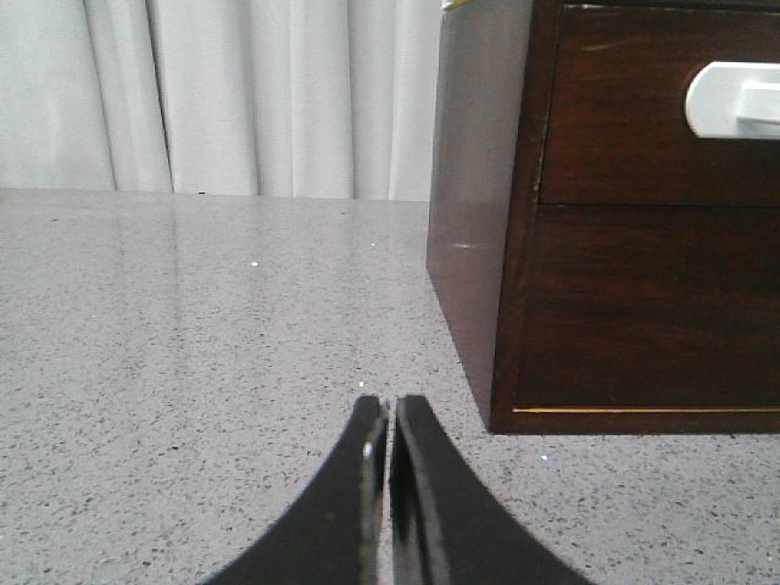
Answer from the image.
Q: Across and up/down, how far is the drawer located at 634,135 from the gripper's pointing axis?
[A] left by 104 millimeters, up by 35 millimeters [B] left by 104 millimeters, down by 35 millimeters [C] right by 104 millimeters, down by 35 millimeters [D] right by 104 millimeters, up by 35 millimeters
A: D
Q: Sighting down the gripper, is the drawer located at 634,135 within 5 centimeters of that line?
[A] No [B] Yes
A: A
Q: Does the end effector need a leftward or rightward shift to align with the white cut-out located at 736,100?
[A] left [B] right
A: B
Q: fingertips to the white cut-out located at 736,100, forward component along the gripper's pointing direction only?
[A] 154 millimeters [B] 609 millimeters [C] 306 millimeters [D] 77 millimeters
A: A
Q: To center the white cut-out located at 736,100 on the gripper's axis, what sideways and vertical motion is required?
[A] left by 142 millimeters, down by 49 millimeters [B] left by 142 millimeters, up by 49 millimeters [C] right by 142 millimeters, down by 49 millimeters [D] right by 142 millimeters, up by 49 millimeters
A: D
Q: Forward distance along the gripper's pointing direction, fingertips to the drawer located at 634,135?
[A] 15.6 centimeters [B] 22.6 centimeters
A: A
